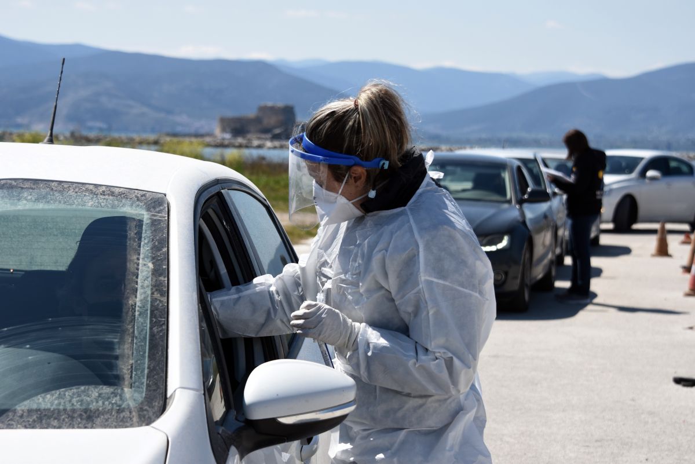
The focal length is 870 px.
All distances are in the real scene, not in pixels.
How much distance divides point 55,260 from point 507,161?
32.8 feet

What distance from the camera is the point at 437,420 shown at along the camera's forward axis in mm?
2465

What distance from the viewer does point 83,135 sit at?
66.9 metres

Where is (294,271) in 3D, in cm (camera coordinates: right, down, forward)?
(-17, 13, 283)

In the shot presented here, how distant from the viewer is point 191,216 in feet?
7.46

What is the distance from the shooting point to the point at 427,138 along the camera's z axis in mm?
2922

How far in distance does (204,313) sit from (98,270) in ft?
0.94

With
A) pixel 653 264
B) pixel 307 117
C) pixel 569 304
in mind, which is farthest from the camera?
pixel 653 264

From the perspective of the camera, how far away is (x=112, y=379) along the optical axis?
195 centimetres

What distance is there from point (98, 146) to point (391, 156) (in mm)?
942

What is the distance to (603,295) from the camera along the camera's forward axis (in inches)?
465

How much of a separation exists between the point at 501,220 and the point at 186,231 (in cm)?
844

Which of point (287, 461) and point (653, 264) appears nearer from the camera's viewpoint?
point (287, 461)

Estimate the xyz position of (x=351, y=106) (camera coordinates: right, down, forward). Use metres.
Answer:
(0.01, -0.36, 2.52)

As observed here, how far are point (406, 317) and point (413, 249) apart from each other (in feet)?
0.63

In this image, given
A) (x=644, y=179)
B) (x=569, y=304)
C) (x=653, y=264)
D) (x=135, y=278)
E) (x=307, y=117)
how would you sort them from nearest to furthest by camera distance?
(x=135, y=278), (x=307, y=117), (x=569, y=304), (x=653, y=264), (x=644, y=179)

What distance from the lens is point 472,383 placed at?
8.84 feet

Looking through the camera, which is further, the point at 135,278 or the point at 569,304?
the point at 569,304

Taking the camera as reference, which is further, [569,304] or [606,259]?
[606,259]

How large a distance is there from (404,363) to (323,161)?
641 mm

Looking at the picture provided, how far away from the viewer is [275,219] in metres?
3.87

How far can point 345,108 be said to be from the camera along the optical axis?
2.53 m

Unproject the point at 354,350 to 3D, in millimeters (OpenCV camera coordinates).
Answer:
(20, 327, 2396)
